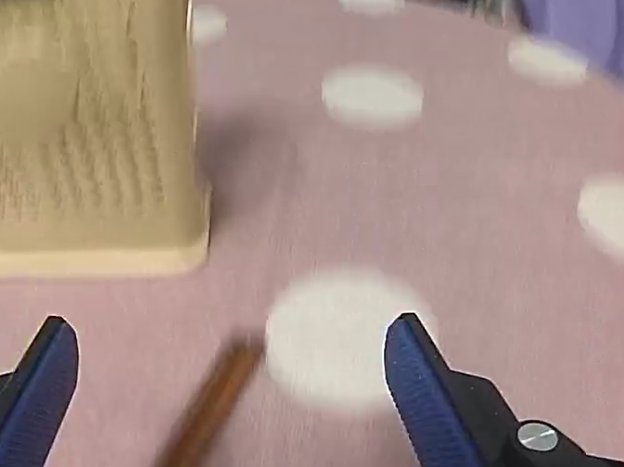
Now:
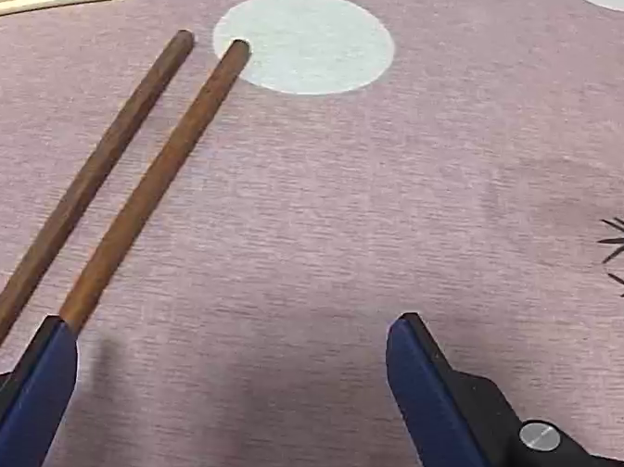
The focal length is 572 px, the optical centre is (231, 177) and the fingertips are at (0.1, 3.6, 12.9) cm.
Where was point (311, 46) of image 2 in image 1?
[356, 349]
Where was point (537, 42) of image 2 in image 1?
[572, 327]
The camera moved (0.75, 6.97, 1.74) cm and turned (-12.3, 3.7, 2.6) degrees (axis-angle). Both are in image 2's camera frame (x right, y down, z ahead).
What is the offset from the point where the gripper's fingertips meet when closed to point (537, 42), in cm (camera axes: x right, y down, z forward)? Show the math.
Same point in image 1: (572, 327)
Lens distortion: too large to triangulate
Depth by eye: about 21.6 cm
Right of the camera: about 13.2 cm
Down from the camera: about -5.8 cm
From the fingertips = (right, down, depth) - fingertips = (13.2, -5.8, 21.6) - (0.1, 3.6, 12.9) = (13.1, -9.4, 8.7) cm
Between the fingers? no
